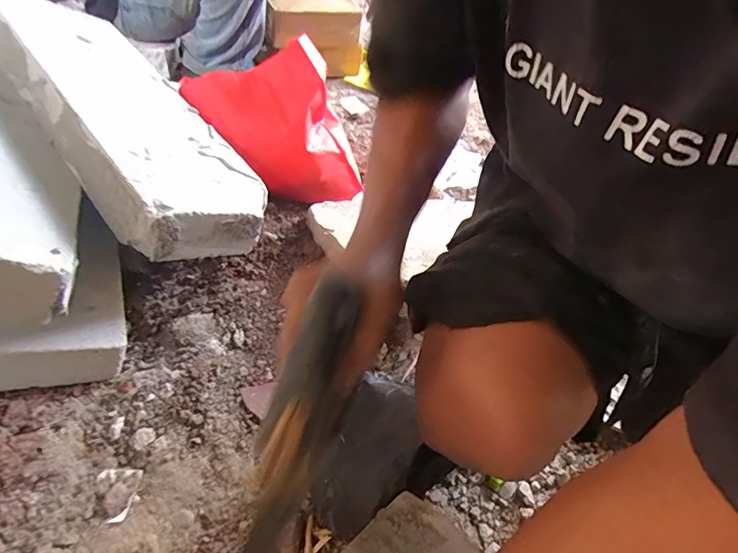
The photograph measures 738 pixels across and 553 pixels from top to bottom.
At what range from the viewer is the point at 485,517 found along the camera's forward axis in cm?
52.1

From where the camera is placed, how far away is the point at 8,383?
1.694 ft

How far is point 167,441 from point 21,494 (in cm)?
13.9

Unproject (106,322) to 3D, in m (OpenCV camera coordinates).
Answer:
(-0.336, 0.058, 0.567)

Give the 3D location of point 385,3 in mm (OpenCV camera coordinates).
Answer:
(13, -200, 316)

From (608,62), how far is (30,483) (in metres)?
0.632

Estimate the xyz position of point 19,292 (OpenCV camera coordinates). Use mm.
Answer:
(-331, 15, 423)

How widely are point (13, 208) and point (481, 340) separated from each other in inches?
18.72

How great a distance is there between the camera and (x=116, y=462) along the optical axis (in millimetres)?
515

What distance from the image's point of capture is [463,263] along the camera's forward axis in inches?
13.87

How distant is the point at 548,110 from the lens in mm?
234

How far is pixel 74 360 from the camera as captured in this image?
1.746ft

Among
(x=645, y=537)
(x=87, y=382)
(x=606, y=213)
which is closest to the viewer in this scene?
(x=645, y=537)

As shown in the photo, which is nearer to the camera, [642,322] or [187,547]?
[642,322]

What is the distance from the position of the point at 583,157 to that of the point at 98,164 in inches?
20.80

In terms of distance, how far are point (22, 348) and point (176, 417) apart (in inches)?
7.14

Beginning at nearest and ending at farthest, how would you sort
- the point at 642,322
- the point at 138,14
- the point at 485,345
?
the point at 485,345
the point at 642,322
the point at 138,14

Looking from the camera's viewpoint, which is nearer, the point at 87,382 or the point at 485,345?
the point at 485,345

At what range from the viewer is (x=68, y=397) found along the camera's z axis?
542 mm

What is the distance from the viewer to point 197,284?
2.223ft

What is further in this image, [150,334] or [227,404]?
[150,334]

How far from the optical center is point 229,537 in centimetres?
48.7

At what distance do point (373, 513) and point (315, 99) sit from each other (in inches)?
25.93
